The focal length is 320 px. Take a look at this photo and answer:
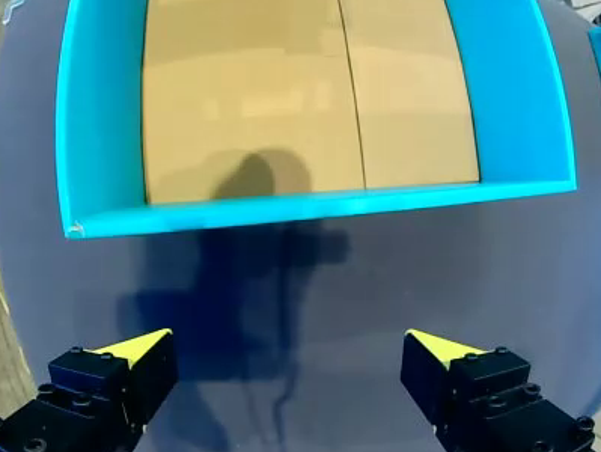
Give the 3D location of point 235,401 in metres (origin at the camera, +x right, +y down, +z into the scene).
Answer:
(-0.071, 0.198, 0.315)

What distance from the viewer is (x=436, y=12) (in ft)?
0.98

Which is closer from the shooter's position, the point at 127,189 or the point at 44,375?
the point at 127,189

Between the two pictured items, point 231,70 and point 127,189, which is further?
point 231,70

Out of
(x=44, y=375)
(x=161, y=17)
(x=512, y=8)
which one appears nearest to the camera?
(x=512, y=8)

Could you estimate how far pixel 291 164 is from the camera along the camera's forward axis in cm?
29.5

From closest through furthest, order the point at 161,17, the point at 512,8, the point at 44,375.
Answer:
the point at 512,8
the point at 161,17
the point at 44,375

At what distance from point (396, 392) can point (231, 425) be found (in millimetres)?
203

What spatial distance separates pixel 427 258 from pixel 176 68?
0.33 m

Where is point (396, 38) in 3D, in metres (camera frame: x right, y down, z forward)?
(0.108, -0.205, 0.295)

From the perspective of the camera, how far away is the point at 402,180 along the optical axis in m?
0.31

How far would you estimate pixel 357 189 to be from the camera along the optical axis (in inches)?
11.99

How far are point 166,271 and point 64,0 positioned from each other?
368 mm

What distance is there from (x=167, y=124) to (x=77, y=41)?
5.39 inches

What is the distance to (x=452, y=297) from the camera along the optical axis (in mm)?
336

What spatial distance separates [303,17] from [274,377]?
1.259 feet

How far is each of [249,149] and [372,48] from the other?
0.17m

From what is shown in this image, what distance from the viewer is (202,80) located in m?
0.28

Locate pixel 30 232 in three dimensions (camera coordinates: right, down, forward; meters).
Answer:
(-0.304, 0.011, 0.265)

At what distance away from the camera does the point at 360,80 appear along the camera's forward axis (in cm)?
29.5

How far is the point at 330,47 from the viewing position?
0.944ft

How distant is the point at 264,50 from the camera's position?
11.01 inches

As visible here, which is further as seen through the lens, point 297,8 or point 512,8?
point 297,8
